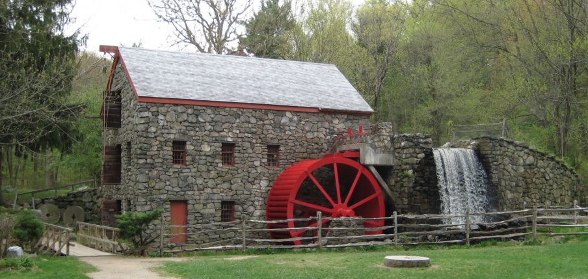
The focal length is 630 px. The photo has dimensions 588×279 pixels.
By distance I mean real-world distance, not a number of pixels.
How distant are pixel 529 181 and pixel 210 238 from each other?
420 inches

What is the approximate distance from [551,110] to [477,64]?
7467mm

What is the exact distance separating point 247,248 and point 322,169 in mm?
5038

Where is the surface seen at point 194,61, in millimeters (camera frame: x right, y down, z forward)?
(-3293, -2592, 20999)

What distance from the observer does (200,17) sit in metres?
31.8

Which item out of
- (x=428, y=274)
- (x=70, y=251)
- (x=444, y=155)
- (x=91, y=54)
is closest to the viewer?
(x=428, y=274)

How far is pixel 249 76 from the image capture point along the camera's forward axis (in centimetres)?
2104

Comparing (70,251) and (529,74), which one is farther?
(529,74)

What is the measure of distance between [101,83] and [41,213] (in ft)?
48.0

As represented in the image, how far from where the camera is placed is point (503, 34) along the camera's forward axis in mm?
27900

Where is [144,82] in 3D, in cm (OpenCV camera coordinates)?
(-438, -166, 1856)

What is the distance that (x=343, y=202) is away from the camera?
2176 centimetres

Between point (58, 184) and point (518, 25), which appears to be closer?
point (518, 25)

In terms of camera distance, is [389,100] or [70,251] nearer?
[70,251]

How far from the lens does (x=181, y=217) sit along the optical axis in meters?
18.4

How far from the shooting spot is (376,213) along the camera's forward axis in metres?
20.3

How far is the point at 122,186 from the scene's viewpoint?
2003cm

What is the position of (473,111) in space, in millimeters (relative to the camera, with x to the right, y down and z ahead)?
(8614, -1339, 30241)

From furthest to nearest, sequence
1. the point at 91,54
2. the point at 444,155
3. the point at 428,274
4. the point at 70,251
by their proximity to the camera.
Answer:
the point at 91,54, the point at 444,155, the point at 70,251, the point at 428,274

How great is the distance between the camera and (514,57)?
26227 millimetres

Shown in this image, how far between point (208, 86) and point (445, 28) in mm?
17552

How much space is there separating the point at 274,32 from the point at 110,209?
1740 centimetres

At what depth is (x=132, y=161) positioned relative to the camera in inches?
735
